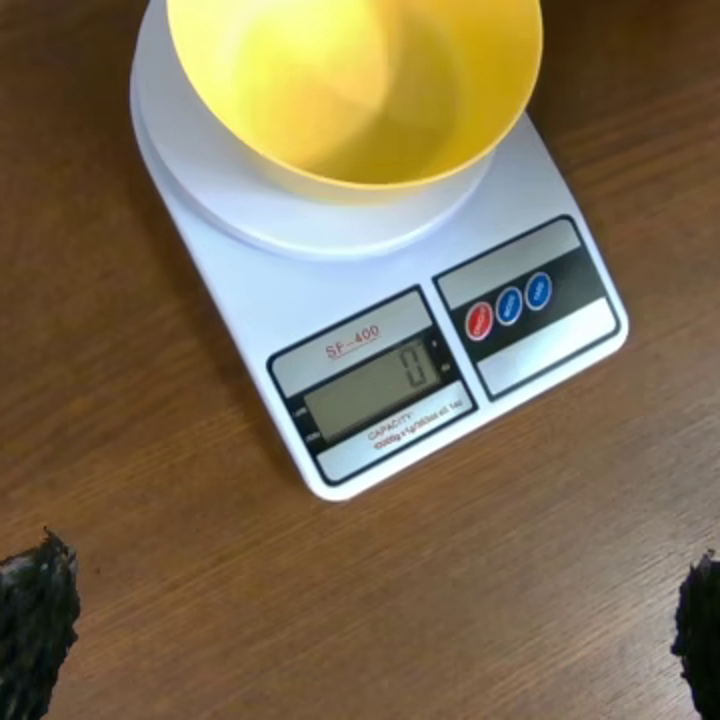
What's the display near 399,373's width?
19 millimetres
